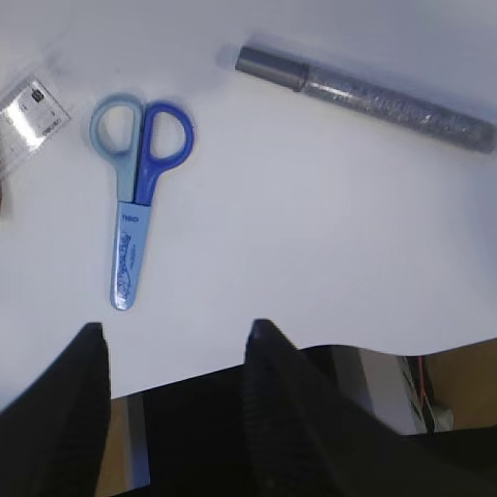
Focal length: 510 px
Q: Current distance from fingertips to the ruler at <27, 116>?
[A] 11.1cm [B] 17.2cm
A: B
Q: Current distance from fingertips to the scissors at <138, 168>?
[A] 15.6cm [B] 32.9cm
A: A
